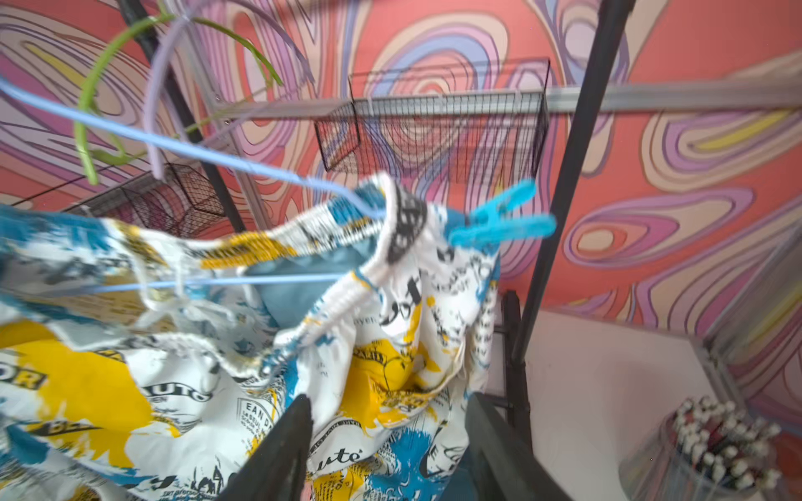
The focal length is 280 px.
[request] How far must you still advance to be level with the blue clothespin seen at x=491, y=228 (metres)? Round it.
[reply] 0.07
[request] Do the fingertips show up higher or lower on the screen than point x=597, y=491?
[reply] higher
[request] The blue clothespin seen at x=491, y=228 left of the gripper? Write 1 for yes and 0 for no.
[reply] 0
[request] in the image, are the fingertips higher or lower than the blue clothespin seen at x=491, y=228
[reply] lower
